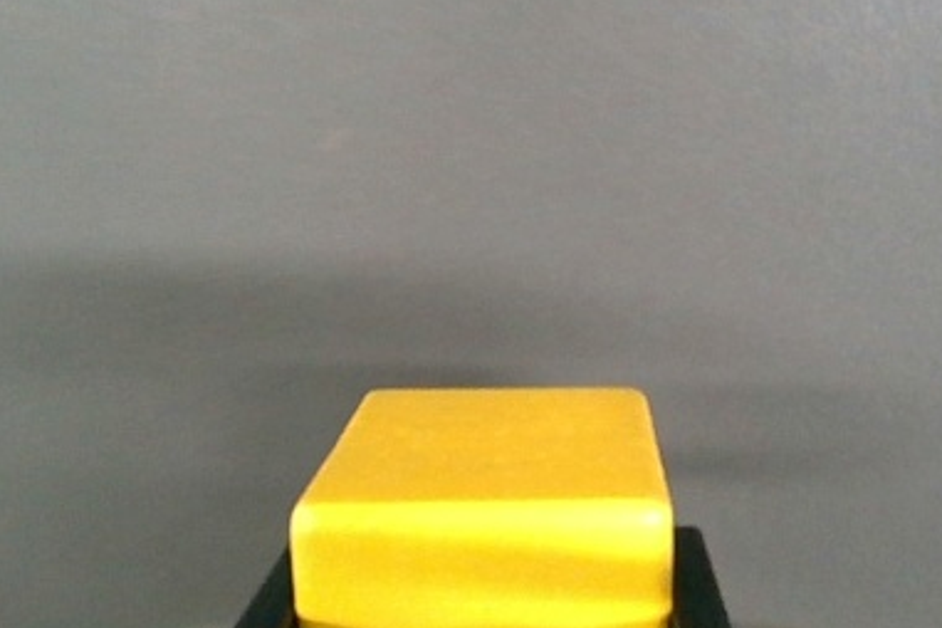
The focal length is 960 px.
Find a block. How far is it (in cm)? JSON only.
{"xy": [485, 619], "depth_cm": 12.3}
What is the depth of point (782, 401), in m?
0.260
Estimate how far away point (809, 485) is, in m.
0.264
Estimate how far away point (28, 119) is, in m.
0.253
